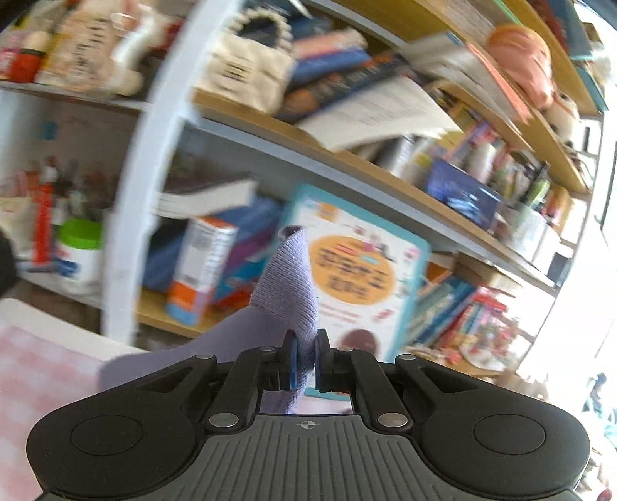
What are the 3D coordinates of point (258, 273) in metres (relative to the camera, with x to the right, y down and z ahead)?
(-0.076, 0.012, 0.424)

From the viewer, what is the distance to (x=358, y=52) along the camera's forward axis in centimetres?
33.0

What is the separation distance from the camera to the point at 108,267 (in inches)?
11.25

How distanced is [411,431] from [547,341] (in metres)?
0.852

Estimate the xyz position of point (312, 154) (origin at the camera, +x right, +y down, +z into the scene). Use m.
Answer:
(0.004, -0.155, 0.383)

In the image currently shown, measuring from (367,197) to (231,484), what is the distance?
1.575 feet

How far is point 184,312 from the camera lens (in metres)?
0.357

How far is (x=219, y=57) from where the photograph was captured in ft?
0.836

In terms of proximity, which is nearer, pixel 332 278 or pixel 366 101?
pixel 366 101

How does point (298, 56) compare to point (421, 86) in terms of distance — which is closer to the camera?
point (298, 56)

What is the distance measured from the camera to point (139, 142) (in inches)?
9.82

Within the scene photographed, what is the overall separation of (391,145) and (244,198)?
0.230 meters

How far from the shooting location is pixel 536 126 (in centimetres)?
39.0

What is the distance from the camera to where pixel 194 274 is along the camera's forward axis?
13.54 inches

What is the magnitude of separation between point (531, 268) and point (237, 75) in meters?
0.661

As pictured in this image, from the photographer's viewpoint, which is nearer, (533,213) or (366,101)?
(366,101)

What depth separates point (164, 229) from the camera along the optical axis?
1.267 ft

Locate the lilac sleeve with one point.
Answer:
(287,281)
